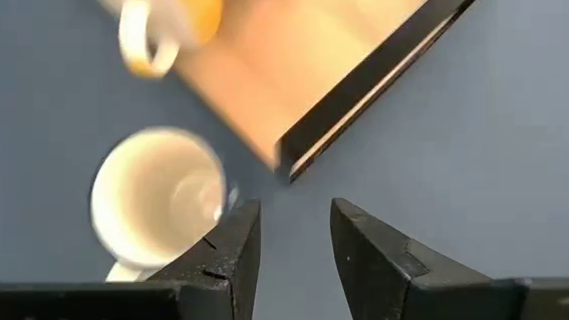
how far apart the surface at 429,212 and the surface at 352,63
Reply in plain English.
approx 14.8 centimeters
From this vantage point, how far off is the surface at 51,207? Reply in plain English.
About 32.1 centimeters from the camera.
How much distance separates the camera from the surface at 40,267? Reply in plain English.
About 31.1 centimeters from the camera.
How far is the surface at 280,305 from where the picture was taken? Reply in plain English.
It's about 29.1 centimeters away.
What's the camera's distance to the surface at 429,212? Reply in plain English.
Somewhere near 29.6 centimeters.
How far is it from the surface at 375,280 over to the surface at 40,267? Reply in plain English.
Best guess: 36.1 centimeters.
Depth reading at the surface at 417,134? Reply in plain English.
I'd estimate 30.9 centimeters.
What's the depth to the surface at 352,63? Reply in plain English.
28.1 centimeters.
